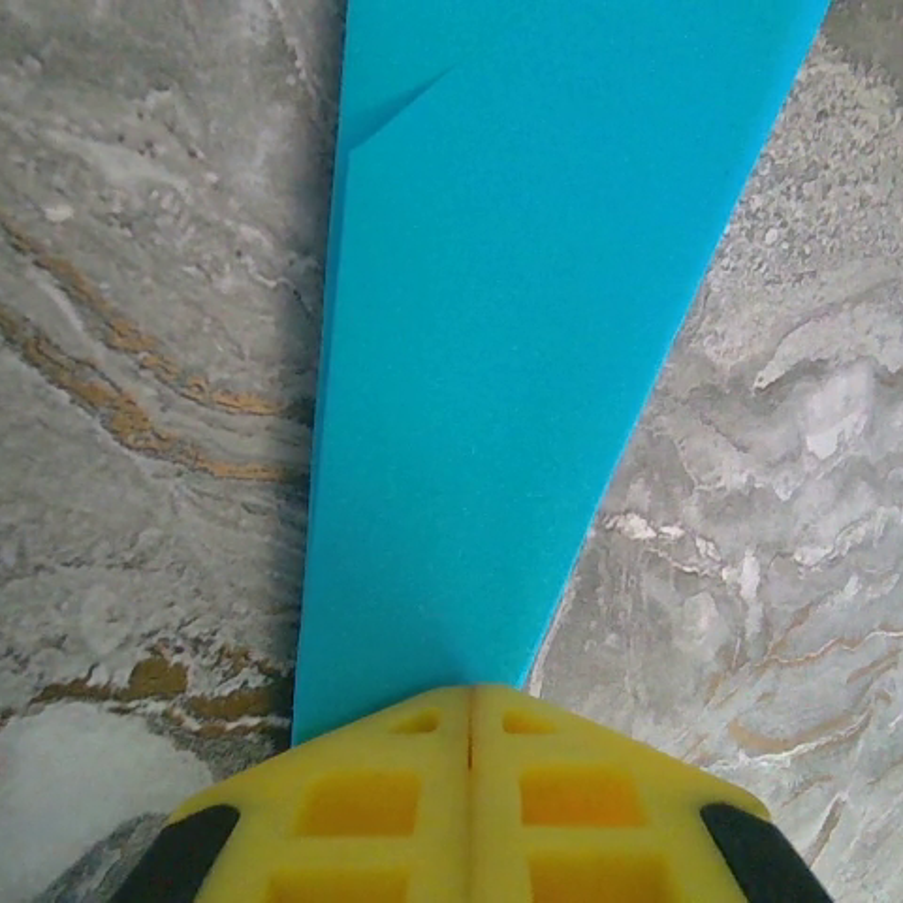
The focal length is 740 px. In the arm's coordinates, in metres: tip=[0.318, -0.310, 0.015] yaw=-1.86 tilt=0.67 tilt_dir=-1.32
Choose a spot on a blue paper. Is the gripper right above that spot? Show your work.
Blue paper: pixel (546, 158)
Where the gripper would land: (454, 723)
Offset right in the image ≈ 0.004 m
Offset up in the image ≈ 0.068 m
Image right, in the arm's axes = (cos(yaw), sin(yaw)) = (cos(-1.86), sin(-1.86)) = (-0.285, -0.958)
Image up, in the arm's axes = (-sin(yaw), cos(yaw)) = (0.958, -0.285)
Move = offset right * image right + offset up * image up = 0.004 * (-0.285, -0.958) + 0.068 * (0.958, -0.285) = (0.064, -0.023) m
Goal = tip + move = (0.318, -0.310) + (0.064, -0.023) = (0.382, -0.333) m
Length of the move = sqrt(0.064^2 + (-0.023)^2) = 0.068 m
Lined up (within 0.02 m)? 0.068 >= 0.02, so no
